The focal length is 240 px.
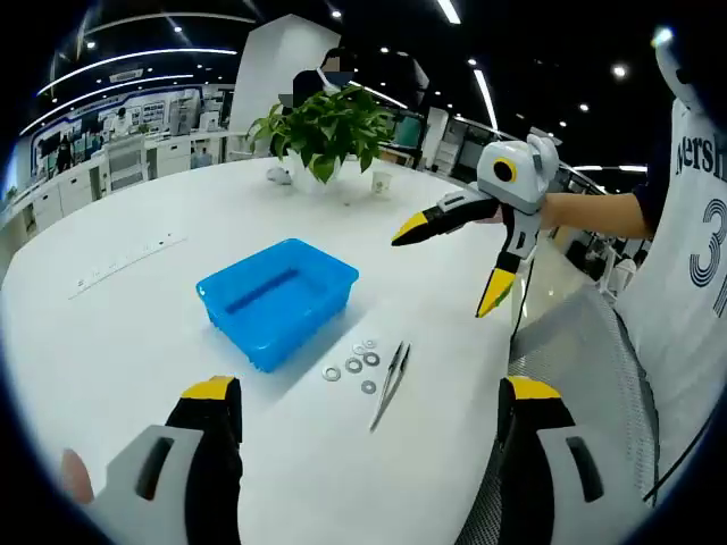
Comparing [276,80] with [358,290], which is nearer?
[358,290]

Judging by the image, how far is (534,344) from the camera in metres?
0.298

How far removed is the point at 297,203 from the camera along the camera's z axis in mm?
603

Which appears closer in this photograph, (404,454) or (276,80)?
(404,454)

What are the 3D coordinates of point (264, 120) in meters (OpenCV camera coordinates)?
(-0.293, -0.432, 0.530)

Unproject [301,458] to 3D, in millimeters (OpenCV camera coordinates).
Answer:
(-56, 156, 153)

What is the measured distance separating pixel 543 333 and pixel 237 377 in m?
0.414

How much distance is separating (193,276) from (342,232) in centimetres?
31.7

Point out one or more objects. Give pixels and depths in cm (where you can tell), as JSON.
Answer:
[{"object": "container", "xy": [275, 296], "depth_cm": 30.5}, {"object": "mesh chair", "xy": [568, 375]}]

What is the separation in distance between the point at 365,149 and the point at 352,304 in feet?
1.457

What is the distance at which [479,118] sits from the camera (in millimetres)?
4591

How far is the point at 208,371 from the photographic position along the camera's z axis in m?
0.192

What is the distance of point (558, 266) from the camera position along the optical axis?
315.4 cm

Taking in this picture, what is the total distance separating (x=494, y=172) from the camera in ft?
0.687

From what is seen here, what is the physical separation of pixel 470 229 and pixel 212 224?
75.2 cm

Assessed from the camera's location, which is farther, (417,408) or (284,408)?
(417,408)

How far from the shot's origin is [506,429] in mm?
68

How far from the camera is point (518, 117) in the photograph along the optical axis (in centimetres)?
368.1
